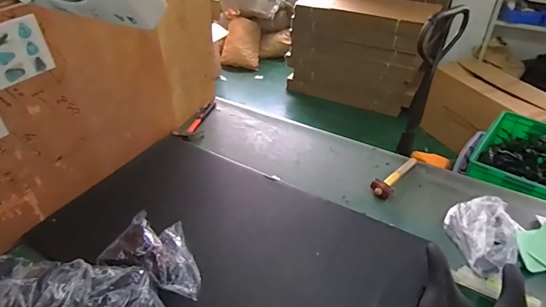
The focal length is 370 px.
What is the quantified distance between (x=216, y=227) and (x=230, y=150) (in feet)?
1.292

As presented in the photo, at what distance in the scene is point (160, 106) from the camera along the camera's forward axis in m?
1.591

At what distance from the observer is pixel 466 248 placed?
46.07 inches

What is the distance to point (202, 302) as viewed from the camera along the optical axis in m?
1.212

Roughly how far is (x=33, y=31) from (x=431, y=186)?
140.6cm

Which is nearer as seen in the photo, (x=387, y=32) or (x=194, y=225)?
(x=194, y=225)

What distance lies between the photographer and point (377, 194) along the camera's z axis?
1365mm

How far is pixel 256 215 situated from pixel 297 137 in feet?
1.600

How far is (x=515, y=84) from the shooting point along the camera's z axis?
2299mm

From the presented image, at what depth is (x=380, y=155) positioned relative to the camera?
152.3 centimetres

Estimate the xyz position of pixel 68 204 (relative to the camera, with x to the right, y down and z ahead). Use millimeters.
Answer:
(-723, 180, 1332)

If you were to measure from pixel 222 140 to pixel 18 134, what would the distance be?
0.763 m

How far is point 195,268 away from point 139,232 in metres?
0.223

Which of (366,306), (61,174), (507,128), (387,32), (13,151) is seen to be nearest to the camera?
(366,306)

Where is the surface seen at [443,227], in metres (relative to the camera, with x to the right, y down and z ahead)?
(0.584, 0.251, 1.254)

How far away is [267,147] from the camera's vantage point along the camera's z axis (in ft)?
5.369

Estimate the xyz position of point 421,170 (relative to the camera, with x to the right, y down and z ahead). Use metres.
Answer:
(0.603, 0.071, 1.492)

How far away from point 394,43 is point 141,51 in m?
1.896

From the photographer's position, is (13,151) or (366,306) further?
(13,151)

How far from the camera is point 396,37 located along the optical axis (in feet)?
8.684

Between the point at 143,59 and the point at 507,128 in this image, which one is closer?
the point at 143,59

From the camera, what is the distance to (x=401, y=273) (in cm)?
109.5

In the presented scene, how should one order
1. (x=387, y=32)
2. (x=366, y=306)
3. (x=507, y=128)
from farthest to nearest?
(x=387, y=32)
(x=507, y=128)
(x=366, y=306)
